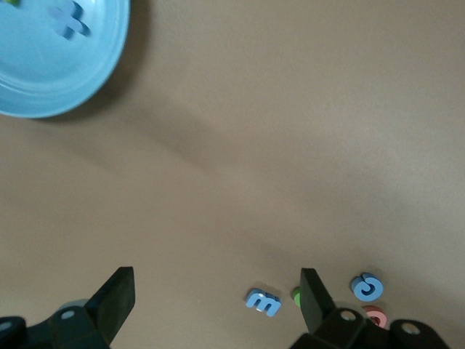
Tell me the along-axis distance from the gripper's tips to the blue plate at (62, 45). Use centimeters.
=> 9 centimeters
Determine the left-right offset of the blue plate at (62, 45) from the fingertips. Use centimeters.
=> left by 14 centimeters
